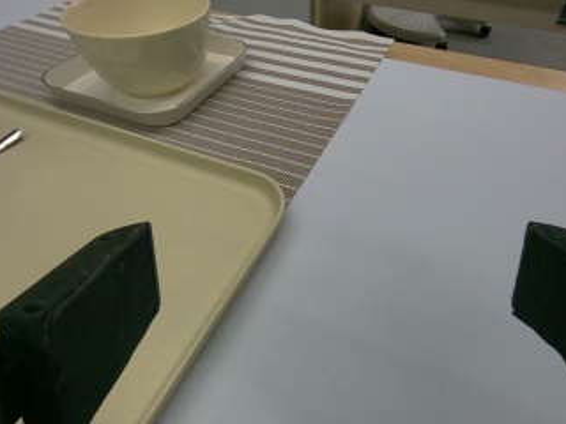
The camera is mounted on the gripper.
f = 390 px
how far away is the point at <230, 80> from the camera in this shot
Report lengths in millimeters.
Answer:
372 mm
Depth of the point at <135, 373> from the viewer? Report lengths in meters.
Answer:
0.180 m
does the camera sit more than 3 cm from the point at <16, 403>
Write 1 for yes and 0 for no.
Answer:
1
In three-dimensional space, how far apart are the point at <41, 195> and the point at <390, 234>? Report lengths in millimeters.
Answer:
233 mm
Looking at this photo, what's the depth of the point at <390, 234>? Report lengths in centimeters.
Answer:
23.6 cm
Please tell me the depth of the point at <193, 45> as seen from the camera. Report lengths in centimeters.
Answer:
31.6 cm
